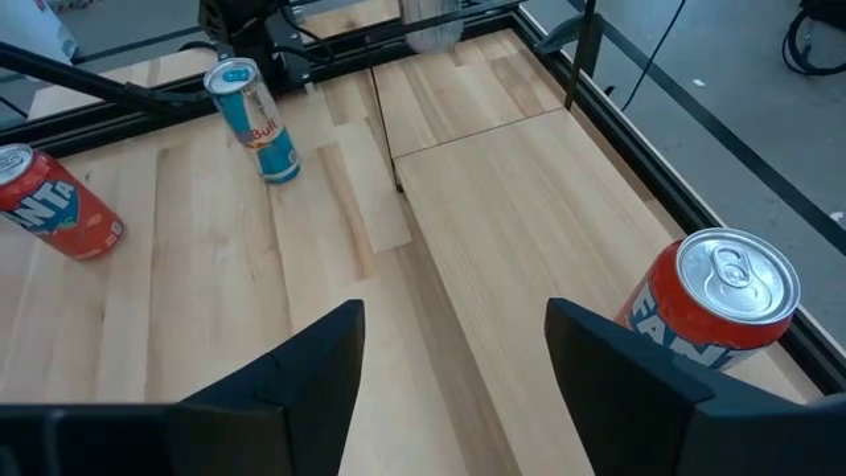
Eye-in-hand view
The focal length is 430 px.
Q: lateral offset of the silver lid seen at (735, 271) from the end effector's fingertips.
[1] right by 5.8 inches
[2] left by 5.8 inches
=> [1] right by 5.8 inches
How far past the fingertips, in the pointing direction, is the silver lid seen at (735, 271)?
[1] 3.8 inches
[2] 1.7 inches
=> [1] 3.8 inches
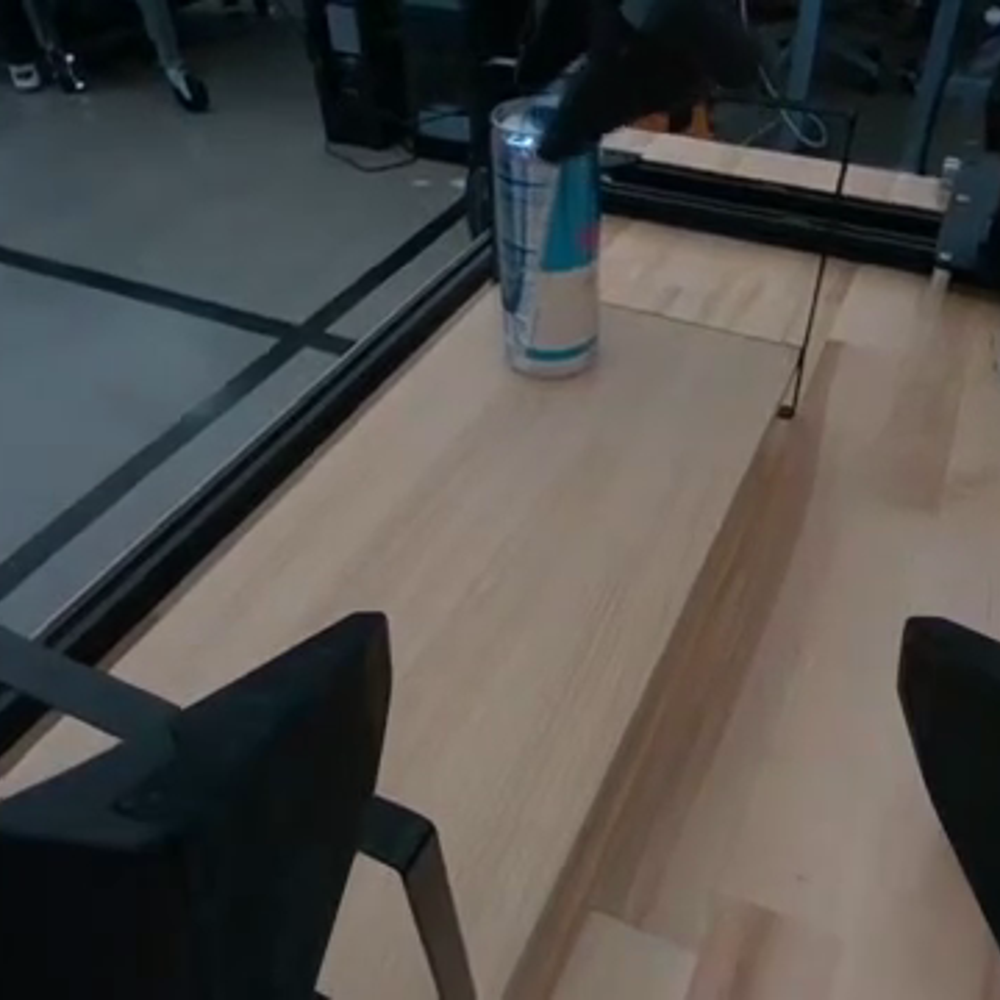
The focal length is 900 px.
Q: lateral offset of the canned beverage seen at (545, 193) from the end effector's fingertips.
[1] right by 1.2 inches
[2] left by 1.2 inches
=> [2] left by 1.2 inches
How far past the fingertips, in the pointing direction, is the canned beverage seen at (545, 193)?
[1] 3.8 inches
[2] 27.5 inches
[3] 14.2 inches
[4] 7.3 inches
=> [3] 14.2 inches
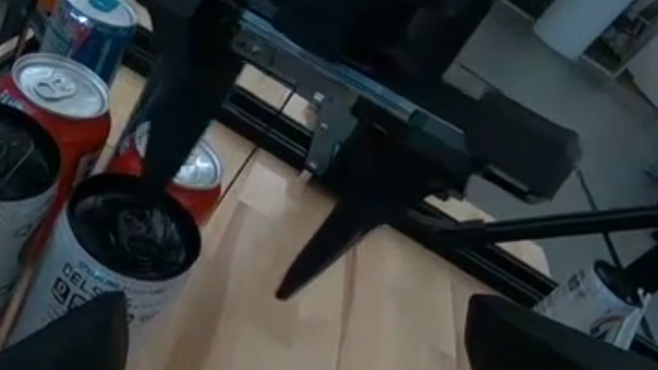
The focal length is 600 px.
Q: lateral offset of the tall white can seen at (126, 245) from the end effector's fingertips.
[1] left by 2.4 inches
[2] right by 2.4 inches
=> [1] left by 2.4 inches
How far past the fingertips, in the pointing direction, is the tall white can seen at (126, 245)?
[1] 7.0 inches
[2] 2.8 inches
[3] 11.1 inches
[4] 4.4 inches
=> [4] 4.4 inches
